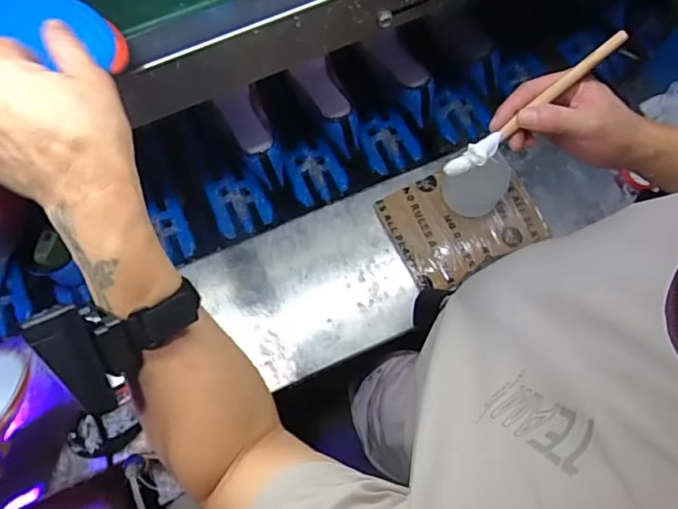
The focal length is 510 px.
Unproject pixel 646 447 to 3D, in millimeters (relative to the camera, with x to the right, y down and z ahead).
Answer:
(116, 73, 194)

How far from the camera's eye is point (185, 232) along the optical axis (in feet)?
2.964

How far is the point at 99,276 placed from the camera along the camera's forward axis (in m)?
0.324

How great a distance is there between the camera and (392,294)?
81.4cm

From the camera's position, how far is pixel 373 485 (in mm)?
285

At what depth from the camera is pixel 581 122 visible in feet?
1.482

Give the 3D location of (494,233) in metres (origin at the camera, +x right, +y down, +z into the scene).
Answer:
(0.255, -0.034, 0.843)

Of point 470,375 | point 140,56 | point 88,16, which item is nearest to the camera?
point 470,375

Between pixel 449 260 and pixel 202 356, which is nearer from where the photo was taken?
pixel 202 356

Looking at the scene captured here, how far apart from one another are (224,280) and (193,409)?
1.635 ft

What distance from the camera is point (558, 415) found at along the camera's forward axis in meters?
0.250

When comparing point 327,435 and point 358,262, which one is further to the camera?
point 327,435

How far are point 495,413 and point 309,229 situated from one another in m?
0.593

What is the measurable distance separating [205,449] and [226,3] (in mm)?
404

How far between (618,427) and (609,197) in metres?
0.736

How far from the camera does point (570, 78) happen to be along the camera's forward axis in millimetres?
458

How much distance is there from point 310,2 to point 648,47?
32.42 inches

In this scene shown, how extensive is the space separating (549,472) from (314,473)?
13.9 cm

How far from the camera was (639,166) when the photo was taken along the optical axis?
18.87 inches

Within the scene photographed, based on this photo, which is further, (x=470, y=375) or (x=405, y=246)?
(x=405, y=246)

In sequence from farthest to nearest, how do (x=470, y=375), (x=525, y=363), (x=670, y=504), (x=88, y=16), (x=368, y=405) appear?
(x=368, y=405)
(x=88, y=16)
(x=470, y=375)
(x=525, y=363)
(x=670, y=504)

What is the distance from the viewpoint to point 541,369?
0.971 ft

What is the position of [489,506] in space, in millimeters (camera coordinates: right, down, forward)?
(65, 109, 223)
